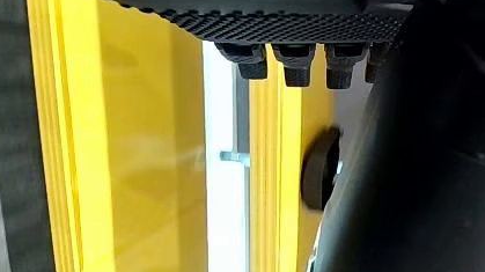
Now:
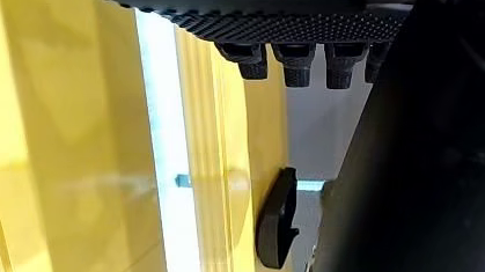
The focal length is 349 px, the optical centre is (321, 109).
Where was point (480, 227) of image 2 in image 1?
on the gripper
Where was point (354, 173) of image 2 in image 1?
on the gripper
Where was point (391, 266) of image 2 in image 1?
on the gripper
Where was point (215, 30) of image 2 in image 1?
on the gripper
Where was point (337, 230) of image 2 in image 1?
on the gripper
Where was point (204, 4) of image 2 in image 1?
on the gripper
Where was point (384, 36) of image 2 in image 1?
on the gripper
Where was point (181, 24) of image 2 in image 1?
on the gripper
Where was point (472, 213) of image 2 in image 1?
on the gripper
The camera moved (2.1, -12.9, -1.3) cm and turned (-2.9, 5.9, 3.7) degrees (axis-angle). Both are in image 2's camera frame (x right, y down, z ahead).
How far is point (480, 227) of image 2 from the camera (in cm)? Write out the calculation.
Match in image 1: it moves with the camera, so can't triangulate
Depth by eye ≈ 6.3 cm
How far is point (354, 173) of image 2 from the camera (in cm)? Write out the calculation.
Match in image 1: it moves with the camera, so can't triangulate
Depth by eye ≈ 7.2 cm
